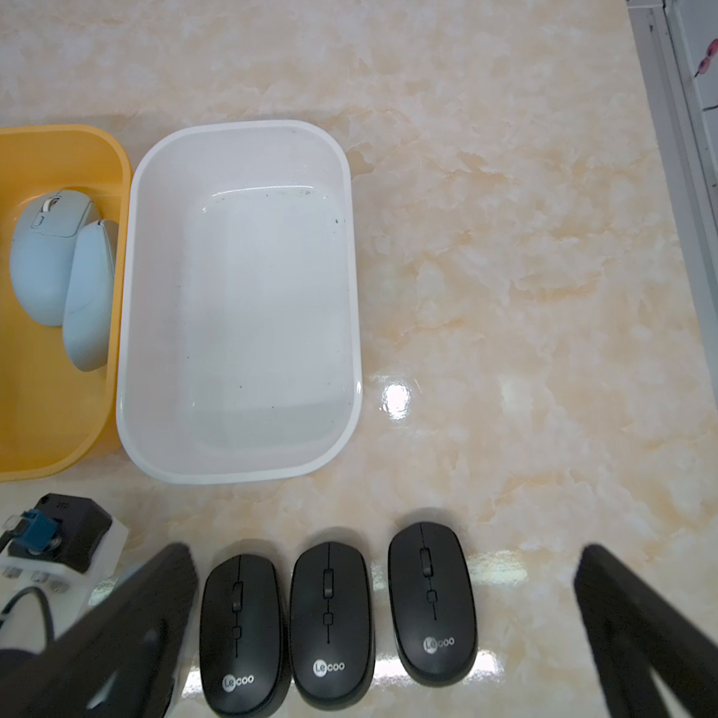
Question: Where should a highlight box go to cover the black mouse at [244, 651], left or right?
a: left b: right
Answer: a

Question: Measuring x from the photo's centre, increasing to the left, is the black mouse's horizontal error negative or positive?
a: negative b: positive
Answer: b

